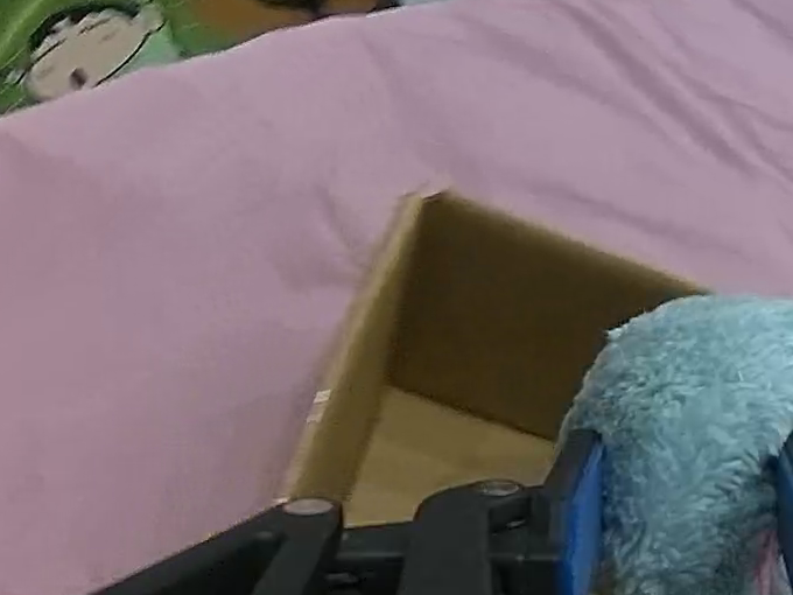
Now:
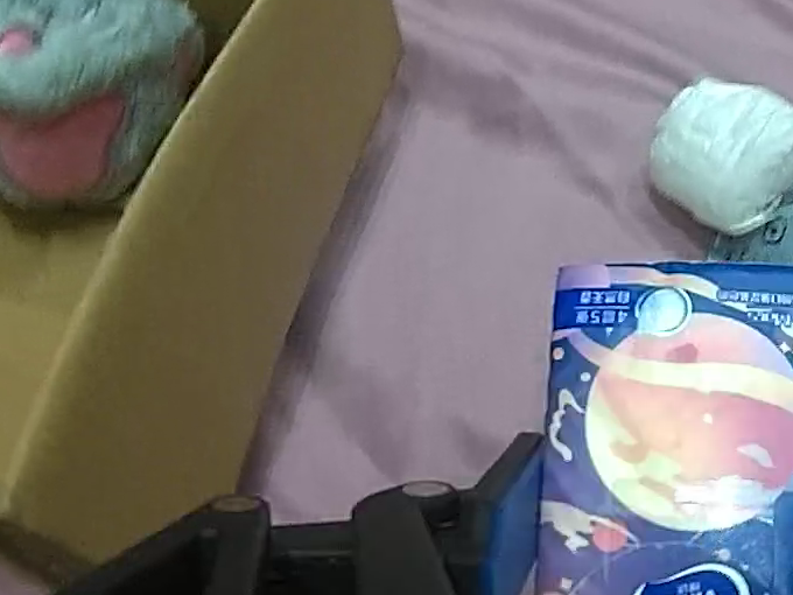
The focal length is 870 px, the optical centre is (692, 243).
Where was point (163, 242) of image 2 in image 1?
out of view
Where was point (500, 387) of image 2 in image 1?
out of view
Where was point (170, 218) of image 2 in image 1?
out of view
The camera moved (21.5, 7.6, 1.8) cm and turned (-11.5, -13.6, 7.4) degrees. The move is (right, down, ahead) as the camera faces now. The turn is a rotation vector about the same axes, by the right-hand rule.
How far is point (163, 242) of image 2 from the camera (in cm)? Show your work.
In image 1: out of view, so can't triangulate
Estimated depth ≈ 15.8 cm
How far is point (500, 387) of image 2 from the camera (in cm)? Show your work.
In image 1: out of view, so can't triangulate
Estimated depth ≈ 23.7 cm
